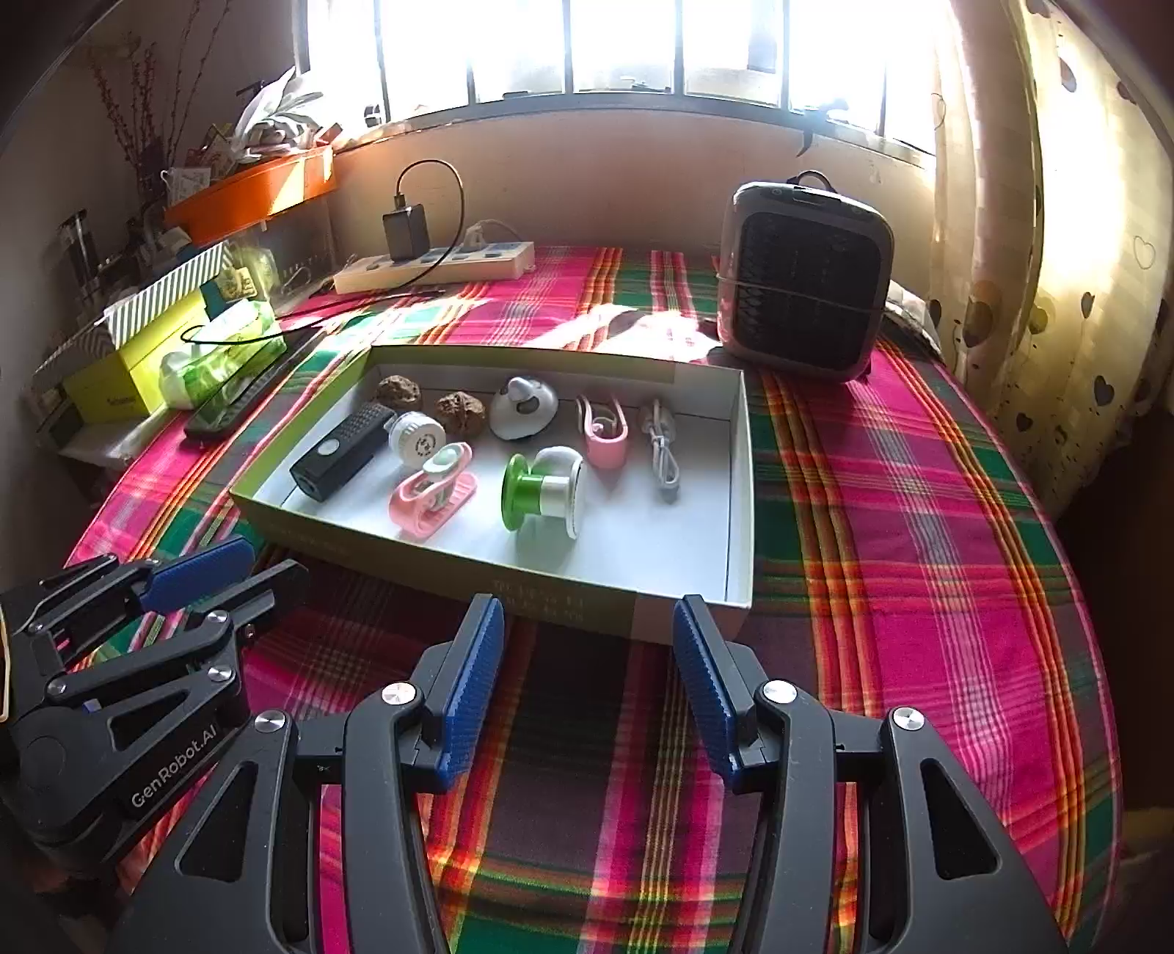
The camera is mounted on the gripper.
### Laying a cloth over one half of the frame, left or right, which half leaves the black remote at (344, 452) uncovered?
right

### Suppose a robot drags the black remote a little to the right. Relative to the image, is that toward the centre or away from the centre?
toward the centre

